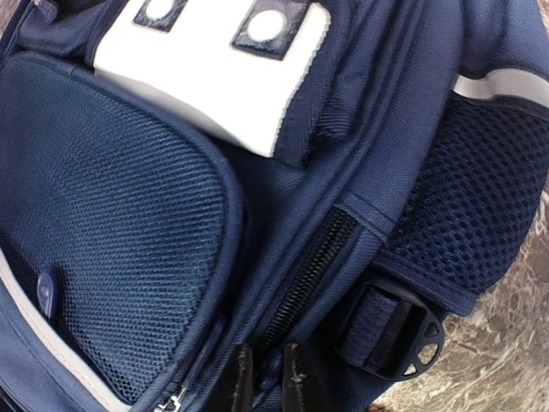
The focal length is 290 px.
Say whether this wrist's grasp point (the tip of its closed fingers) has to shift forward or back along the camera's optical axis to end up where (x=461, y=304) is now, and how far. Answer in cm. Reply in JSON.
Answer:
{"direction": "back", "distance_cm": 1.8}

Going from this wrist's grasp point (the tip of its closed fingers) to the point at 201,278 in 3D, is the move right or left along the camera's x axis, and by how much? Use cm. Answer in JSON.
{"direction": "left", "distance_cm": 2.0}

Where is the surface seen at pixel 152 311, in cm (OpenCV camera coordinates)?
(-3.6, 3.3, 8.5)

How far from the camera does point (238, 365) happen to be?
0.240ft

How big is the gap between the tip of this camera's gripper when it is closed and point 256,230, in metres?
0.044

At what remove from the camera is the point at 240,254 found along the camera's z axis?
88 mm

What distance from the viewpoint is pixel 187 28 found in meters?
0.106

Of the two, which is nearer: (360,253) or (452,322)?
(360,253)

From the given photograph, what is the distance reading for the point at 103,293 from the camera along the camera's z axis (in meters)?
0.091

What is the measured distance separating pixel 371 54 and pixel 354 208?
5.1cm

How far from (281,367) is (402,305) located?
1.60 inches

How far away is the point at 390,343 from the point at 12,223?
17.5 centimetres

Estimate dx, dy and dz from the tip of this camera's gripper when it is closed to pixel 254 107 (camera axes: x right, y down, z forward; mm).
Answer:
(-4, -85, 1)

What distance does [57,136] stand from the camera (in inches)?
4.28

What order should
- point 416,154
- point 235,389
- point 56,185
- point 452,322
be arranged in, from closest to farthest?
point 235,389, point 416,154, point 56,185, point 452,322

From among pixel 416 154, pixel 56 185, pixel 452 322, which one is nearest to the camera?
pixel 416 154

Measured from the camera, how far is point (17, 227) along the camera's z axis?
0.110 m

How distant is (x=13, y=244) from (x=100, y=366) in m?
0.080

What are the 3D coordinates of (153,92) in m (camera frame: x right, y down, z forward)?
(-0.046, -0.047, 0.108)

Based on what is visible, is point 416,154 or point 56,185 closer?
point 416,154

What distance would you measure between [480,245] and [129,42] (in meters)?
0.163

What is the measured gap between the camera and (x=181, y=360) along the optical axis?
81 mm

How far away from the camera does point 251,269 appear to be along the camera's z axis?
0.304 ft

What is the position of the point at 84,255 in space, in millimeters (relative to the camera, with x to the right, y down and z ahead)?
(-69, 18, 95)

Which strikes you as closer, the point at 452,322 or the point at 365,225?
the point at 365,225

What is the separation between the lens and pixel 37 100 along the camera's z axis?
119 millimetres
